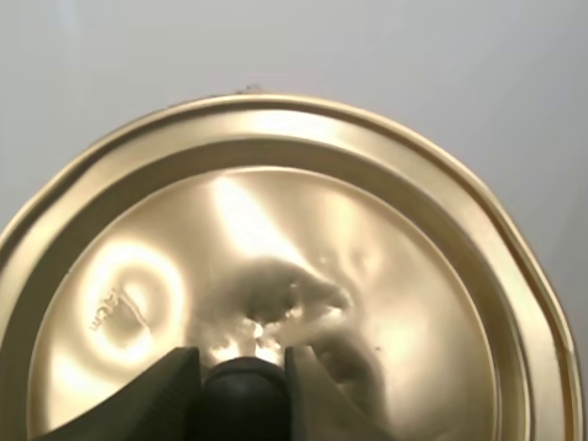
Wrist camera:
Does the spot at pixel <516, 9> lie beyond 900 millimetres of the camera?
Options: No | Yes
No
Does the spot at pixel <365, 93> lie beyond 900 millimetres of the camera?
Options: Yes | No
No
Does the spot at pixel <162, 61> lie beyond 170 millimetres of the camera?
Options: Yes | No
Yes
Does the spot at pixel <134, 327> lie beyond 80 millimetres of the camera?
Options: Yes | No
Yes
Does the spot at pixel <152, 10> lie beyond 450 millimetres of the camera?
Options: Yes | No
No
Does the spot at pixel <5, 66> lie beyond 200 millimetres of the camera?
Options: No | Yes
Yes
